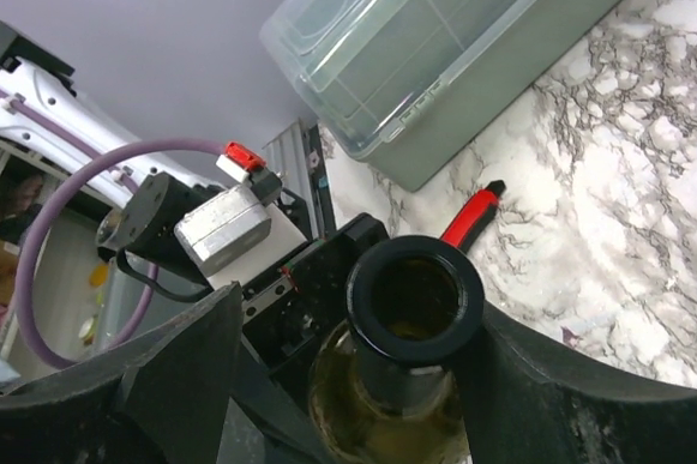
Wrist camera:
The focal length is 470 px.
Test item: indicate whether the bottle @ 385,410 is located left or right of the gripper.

right

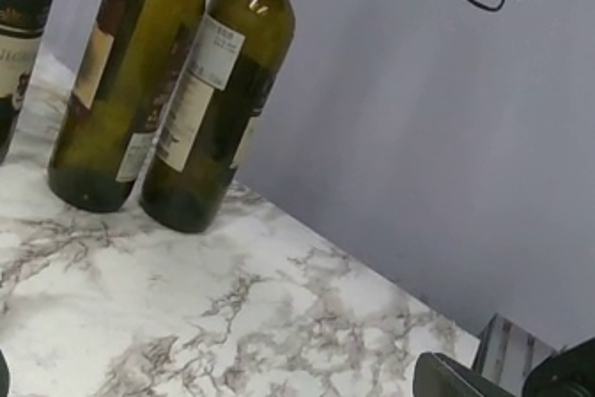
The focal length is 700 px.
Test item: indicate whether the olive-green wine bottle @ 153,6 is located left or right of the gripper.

left

